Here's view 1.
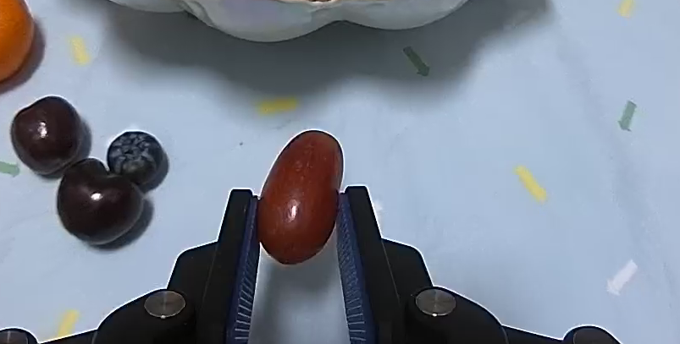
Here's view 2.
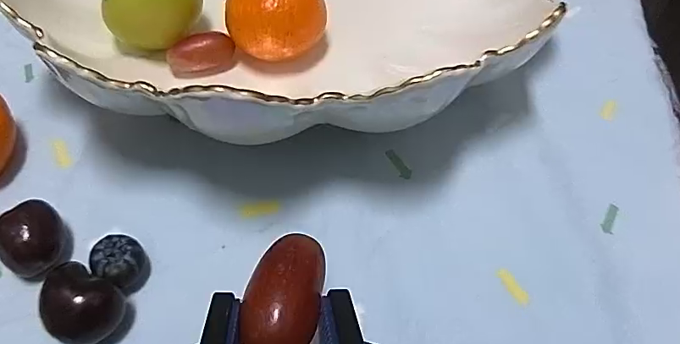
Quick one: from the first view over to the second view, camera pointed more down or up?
up
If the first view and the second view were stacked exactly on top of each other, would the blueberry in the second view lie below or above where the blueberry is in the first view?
below
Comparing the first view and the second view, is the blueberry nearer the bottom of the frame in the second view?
yes
